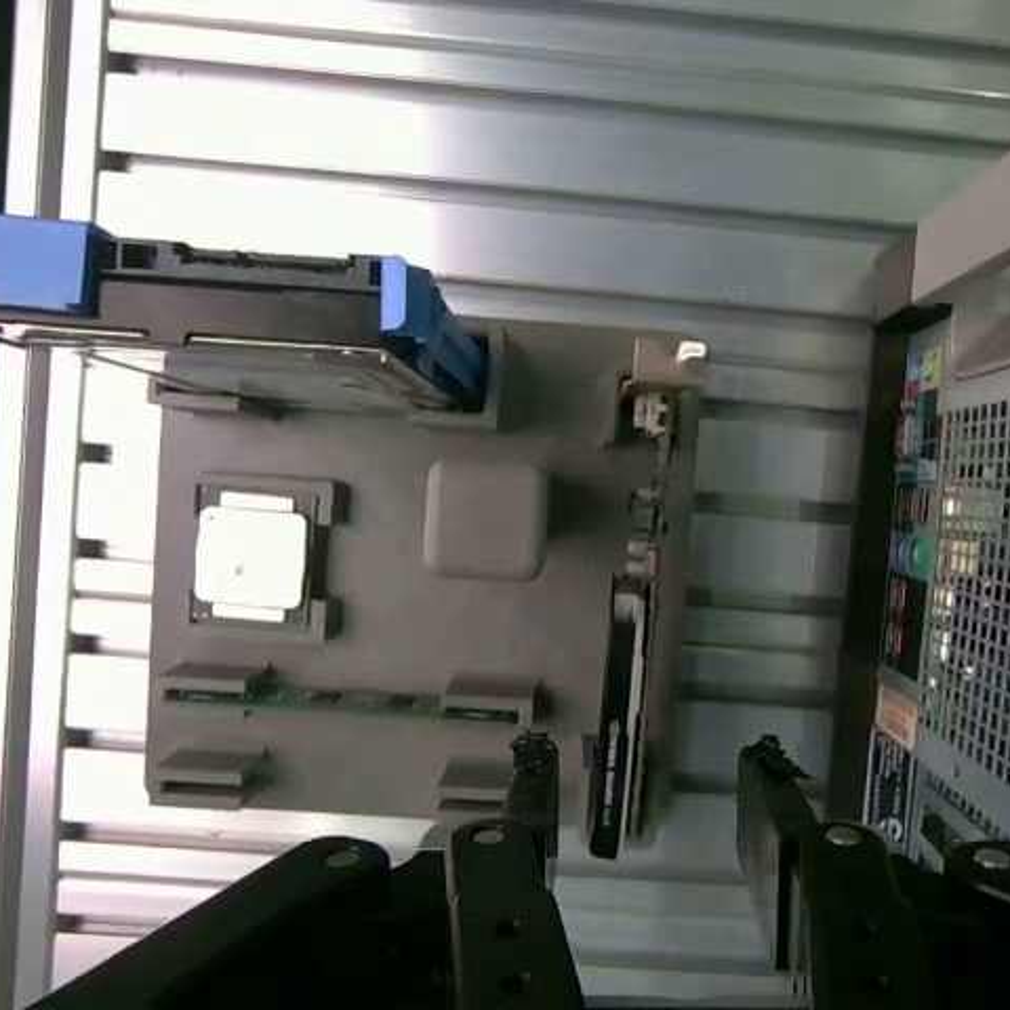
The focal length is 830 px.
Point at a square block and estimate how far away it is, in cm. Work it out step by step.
Pixel: (485, 527)
Opposite edges: (426, 517), (546, 523)
Span in the image = √((546 − 426)² + (523 − 517)²) = 120 px
Real span ≈ 2.9 cm
Distance = focal length × real span ÷ span in the image = 830 × 2.9 ÷ 120 = 20.1 cm
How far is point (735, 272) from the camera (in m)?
0.347
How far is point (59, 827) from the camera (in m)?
0.348
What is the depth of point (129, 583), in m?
0.345
